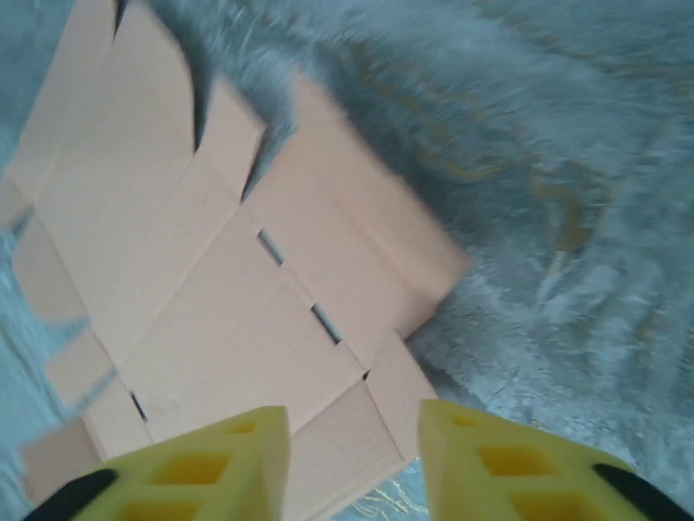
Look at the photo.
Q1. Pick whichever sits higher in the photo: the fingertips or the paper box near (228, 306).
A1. the paper box near (228, 306)

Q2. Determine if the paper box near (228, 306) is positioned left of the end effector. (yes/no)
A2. yes

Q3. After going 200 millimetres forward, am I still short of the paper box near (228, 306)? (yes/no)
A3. no

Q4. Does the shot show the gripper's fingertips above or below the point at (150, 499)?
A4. above

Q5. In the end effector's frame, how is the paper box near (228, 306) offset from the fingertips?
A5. left by 62 millimetres, down by 42 millimetres, forward by 118 millimetres

